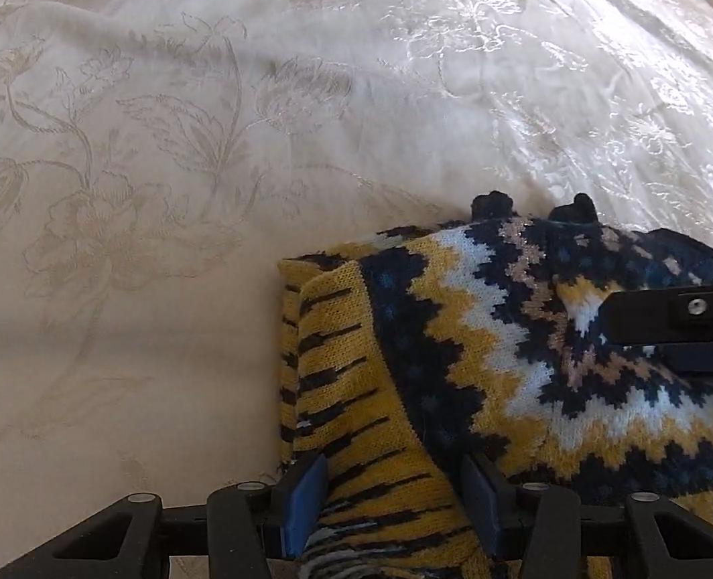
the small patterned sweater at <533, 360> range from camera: 0.154 meters
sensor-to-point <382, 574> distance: 0.124 meters
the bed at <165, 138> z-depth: 0.217 meters
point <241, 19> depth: 0.305 meters
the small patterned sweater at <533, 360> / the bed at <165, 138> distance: 0.186 meters
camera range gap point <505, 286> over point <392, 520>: 0.035 meters
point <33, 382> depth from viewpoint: 0.145 meters
